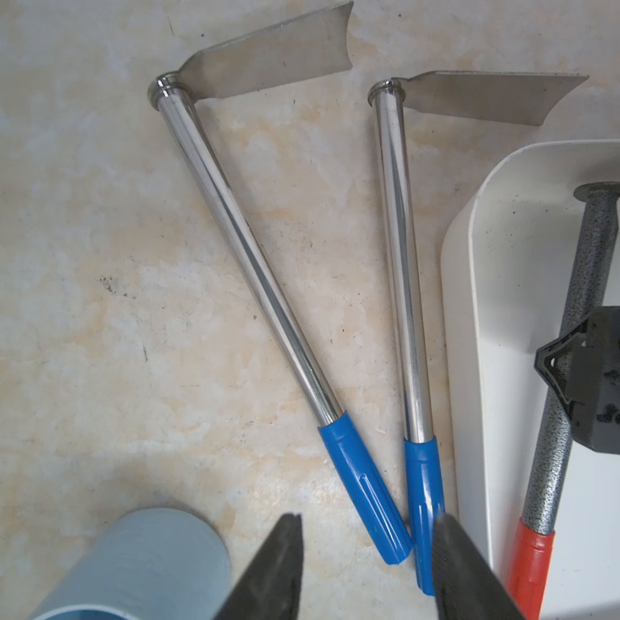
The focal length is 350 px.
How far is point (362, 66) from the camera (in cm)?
26.2
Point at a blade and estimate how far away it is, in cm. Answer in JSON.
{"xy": [295, 50], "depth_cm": 22.9}
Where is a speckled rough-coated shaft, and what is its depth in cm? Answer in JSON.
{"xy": [599, 229], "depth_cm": 21.1}
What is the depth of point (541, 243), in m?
0.279
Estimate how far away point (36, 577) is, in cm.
24.8
